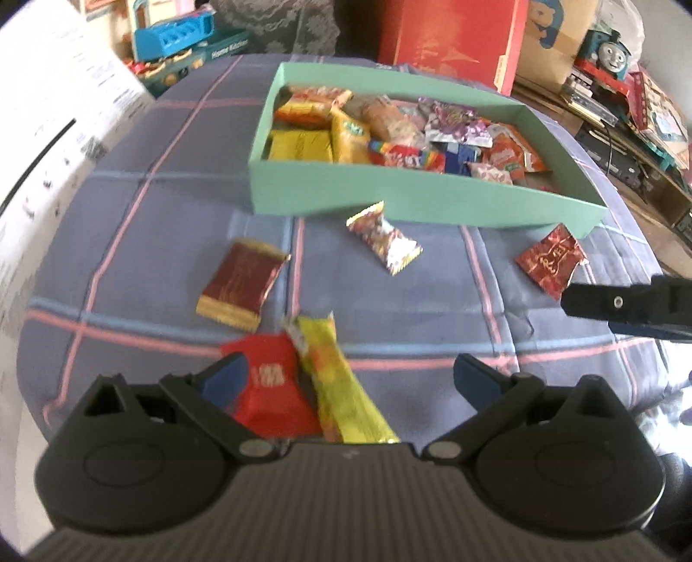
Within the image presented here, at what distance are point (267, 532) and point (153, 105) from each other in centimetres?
52.3

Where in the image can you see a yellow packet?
[346, 389]

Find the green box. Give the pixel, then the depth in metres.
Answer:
[389, 197], 0.261 metres

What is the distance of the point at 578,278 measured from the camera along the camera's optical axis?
285 mm

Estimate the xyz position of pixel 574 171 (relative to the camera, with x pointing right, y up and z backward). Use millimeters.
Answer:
(294, 139, -329)

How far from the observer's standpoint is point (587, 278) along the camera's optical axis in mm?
288

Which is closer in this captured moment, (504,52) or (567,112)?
(504,52)

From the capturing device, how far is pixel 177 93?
15.38 inches

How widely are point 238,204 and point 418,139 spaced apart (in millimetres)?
199

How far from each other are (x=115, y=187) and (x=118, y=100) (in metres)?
0.29

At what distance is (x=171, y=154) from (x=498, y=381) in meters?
0.36

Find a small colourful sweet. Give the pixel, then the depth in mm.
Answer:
[385,244], 255 mm

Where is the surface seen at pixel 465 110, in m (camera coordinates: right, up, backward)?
(0.161, 0.232, -0.383)

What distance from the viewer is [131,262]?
0.721ft

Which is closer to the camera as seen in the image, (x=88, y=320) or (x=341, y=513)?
(x=341, y=513)

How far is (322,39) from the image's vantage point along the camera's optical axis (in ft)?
2.71

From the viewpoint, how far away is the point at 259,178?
9.26 inches

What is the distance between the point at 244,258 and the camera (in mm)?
231

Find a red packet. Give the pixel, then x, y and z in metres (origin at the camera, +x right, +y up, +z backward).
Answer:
[270,400], at (-0.044, -0.069, -0.168)

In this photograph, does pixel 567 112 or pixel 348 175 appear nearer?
pixel 348 175

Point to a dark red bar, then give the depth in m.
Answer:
(242, 285), 0.219 m

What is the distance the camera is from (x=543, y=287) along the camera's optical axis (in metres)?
0.26
